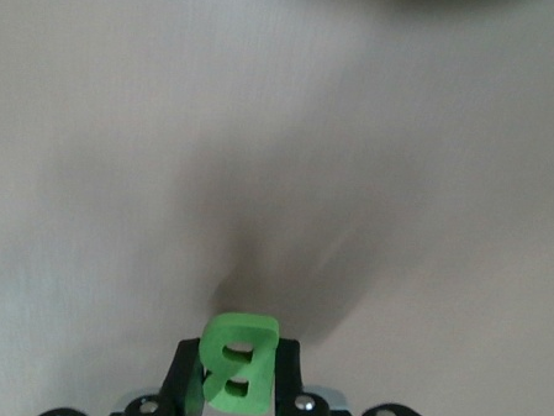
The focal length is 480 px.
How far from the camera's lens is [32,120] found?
6.07 inches

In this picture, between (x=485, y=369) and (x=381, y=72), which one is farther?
(x=485, y=369)

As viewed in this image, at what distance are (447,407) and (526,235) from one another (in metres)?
0.07

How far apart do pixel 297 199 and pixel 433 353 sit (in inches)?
3.13

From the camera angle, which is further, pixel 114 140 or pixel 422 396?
pixel 422 396

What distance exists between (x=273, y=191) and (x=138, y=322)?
0.07m

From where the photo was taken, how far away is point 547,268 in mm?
176

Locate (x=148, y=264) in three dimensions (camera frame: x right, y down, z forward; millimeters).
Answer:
(-45, 20, 168)

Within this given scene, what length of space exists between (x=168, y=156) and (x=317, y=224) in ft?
0.18

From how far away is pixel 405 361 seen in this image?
0.597ft

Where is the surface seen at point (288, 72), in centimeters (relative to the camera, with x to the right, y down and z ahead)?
(0.4, -4.4, 15.4)

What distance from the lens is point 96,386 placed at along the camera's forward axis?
179 millimetres

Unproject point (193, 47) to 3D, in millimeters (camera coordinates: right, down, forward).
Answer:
(-27, -51, 151)

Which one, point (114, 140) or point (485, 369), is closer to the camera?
point (114, 140)

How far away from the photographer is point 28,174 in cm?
15.9

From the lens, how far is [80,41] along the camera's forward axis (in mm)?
149

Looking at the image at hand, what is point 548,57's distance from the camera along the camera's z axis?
6.17 inches

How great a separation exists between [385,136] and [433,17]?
40 mm

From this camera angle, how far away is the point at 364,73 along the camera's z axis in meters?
0.15

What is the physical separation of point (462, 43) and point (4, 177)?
0.16m

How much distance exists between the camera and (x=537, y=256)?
0.17 metres
